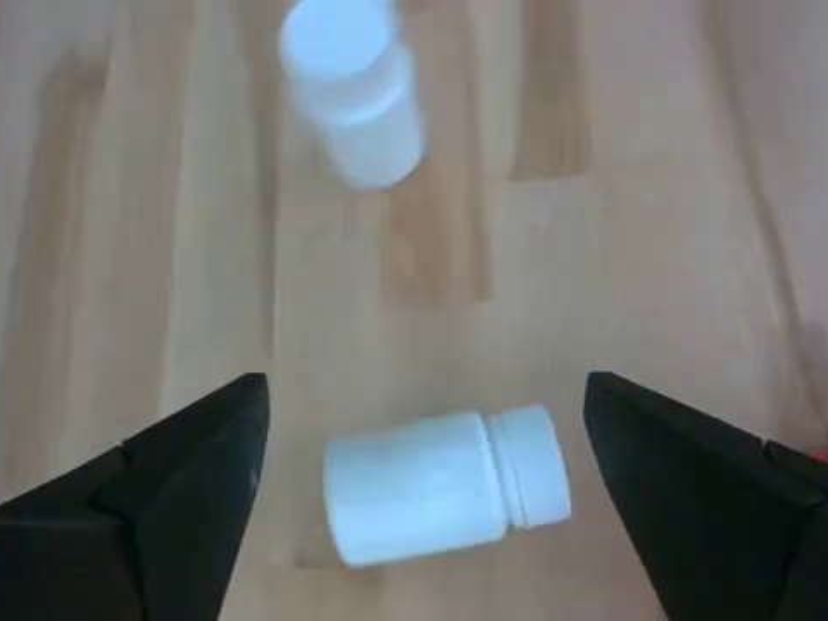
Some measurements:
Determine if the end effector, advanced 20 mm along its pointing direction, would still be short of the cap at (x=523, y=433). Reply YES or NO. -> YES
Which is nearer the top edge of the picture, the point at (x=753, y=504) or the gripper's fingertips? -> the gripper's fingertips
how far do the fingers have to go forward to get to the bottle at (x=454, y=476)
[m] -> roughly 0.039 m
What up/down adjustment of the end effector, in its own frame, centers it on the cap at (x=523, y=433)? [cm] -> down 3.7 cm
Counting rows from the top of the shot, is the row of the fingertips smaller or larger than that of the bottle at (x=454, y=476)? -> smaller
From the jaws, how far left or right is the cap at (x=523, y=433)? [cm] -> right 2.9 cm
